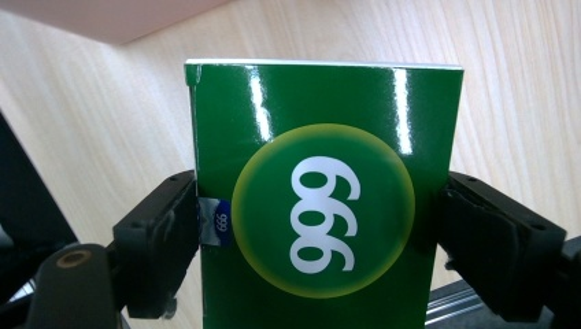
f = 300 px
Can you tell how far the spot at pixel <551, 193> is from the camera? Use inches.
10.5 inches

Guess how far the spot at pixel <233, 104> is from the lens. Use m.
0.077 meters

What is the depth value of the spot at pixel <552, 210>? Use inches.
10.7 inches

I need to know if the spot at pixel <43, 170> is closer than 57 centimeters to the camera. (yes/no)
Yes

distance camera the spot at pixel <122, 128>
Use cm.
23.0 centimeters

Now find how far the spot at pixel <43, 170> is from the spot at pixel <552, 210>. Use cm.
43.9 centimeters

